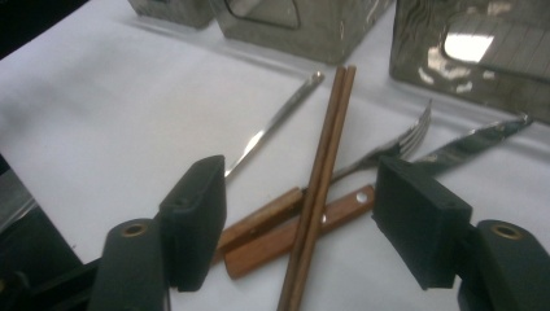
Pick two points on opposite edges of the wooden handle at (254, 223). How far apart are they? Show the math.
True size ≈ 1.4 cm
Opposite edges: (250, 215), (261, 234)
Size in pixels = sqrt((261 - 250)^2 + (234 - 215)^2) = 22 px
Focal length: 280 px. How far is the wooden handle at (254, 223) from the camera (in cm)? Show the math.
Distance = focal length * true size / size in pixels = 280 * 1.4 / 22 = 17.8 cm
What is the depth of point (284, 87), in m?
0.247
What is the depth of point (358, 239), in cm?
16.3
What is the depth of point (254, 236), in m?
0.172
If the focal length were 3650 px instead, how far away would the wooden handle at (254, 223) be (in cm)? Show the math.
Distance = focal length * true size / size in pixels = 3650 * 1.4 / 22 = 232.3 cm
